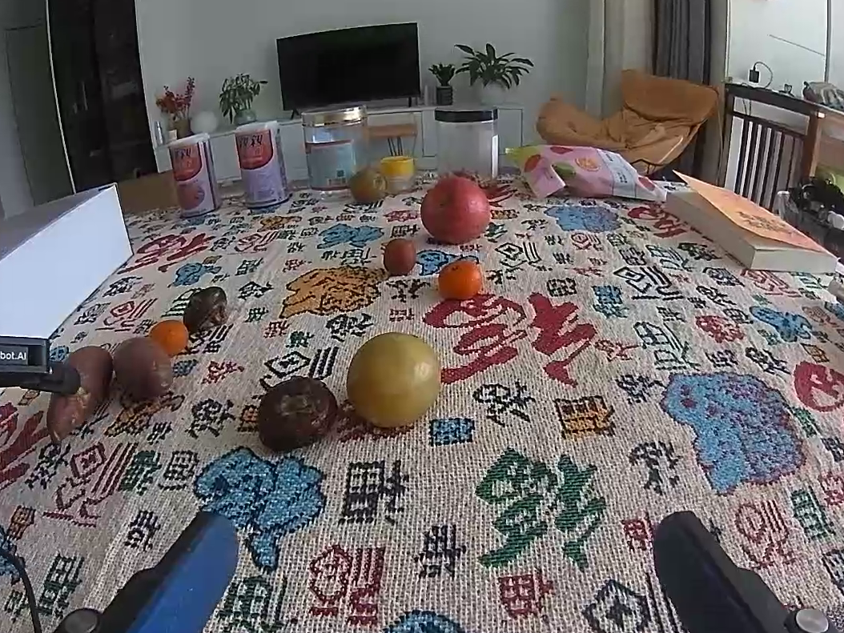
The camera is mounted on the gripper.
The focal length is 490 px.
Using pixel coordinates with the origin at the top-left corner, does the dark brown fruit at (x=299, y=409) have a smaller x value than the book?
yes
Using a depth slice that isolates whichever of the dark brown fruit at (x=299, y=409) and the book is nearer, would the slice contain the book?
no
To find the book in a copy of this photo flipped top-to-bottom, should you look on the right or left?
right
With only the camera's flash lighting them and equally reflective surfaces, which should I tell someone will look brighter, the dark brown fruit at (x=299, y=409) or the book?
the dark brown fruit
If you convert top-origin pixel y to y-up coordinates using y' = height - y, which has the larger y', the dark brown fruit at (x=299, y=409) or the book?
the book
